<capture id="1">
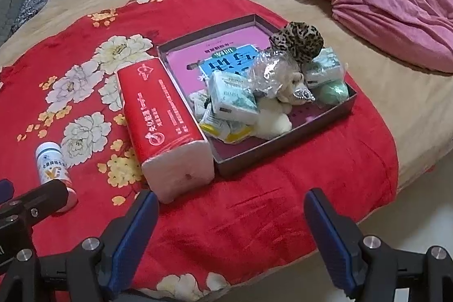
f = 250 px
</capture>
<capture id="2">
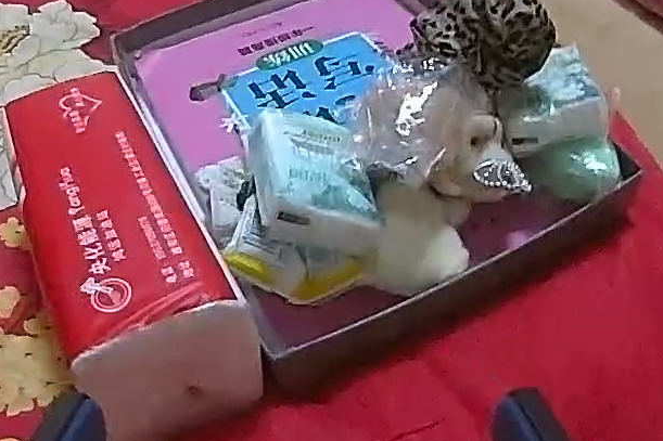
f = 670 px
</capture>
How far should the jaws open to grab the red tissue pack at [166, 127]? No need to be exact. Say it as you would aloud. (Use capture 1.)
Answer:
Seventy-one millimetres.
